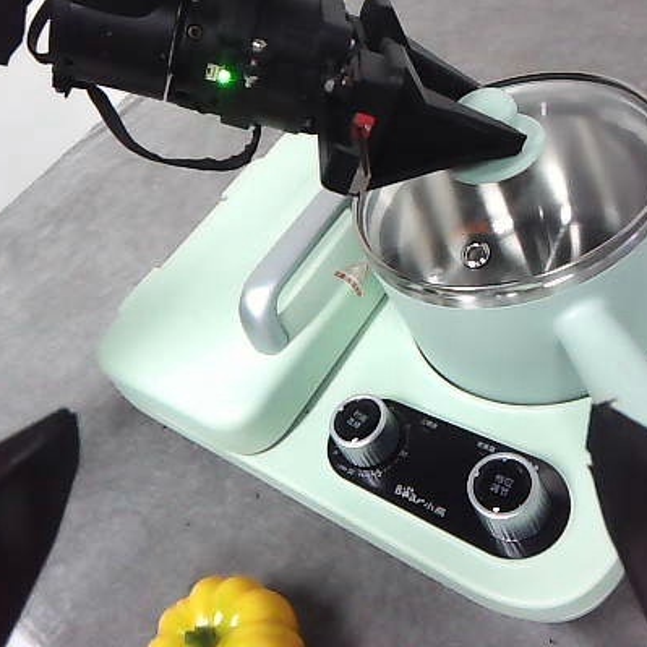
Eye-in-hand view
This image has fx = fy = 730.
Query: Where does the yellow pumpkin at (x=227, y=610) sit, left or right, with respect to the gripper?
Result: Hmm, left.
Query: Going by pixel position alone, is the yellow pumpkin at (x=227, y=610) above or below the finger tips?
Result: The yellow pumpkin at (x=227, y=610) appears below the finger tips in the image.
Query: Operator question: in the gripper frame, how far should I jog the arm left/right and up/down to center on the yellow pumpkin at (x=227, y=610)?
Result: It's 2.1 in left and 8.9 in down.
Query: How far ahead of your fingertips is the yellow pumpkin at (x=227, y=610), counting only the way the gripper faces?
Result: That'd be 6.8 in.
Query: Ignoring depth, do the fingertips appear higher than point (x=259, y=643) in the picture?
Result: Yes.
